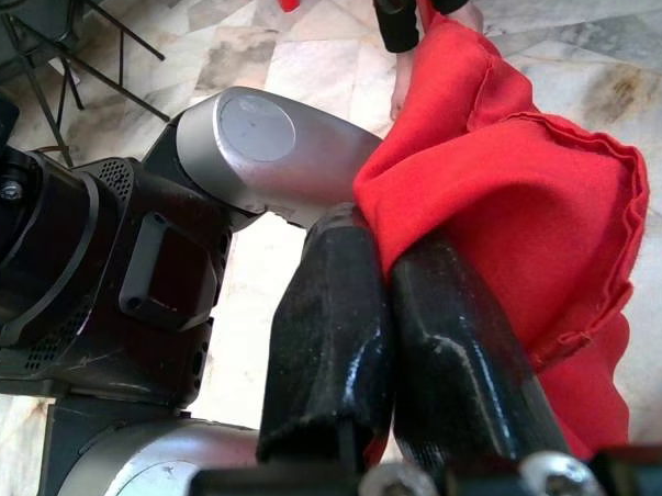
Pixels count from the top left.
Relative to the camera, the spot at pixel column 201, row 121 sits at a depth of 10.5 inches.
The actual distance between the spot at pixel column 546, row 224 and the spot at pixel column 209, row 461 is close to 6.7 inches.
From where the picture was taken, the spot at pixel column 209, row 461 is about 7.3 inches away.
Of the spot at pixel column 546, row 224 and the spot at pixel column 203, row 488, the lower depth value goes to the spot at pixel column 203, row 488.
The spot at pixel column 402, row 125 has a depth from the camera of 4.3 inches.
